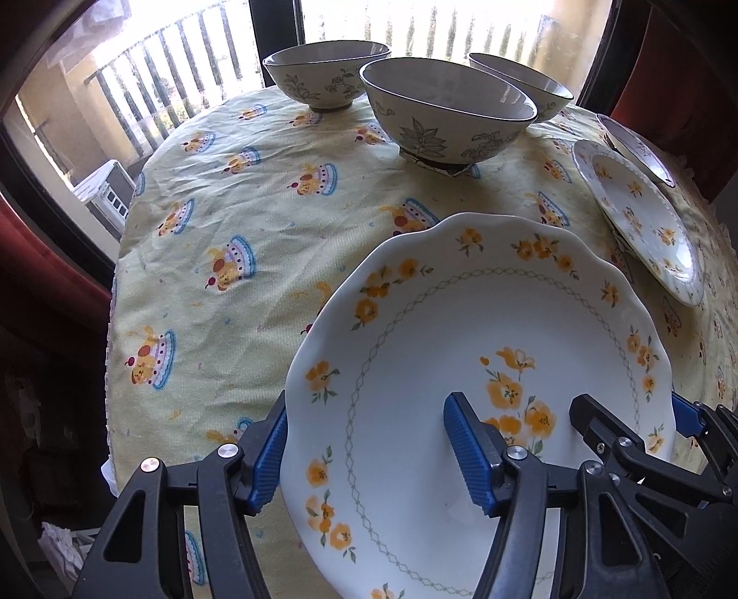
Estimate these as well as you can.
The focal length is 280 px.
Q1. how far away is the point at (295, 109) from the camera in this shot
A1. roughly 0.235 m

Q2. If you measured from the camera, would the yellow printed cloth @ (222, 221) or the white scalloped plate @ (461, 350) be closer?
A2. the white scalloped plate

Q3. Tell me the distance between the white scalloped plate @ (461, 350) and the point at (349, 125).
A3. roughly 0.222 m

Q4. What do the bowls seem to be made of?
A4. The bowls appear to be made of glazed ceramic.

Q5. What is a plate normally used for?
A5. Serving food

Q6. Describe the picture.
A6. A gripper with black and blue fingers holds a white plate with orange flowers over a table with a printed yellow cloth, with three bowls and more plates near a window.

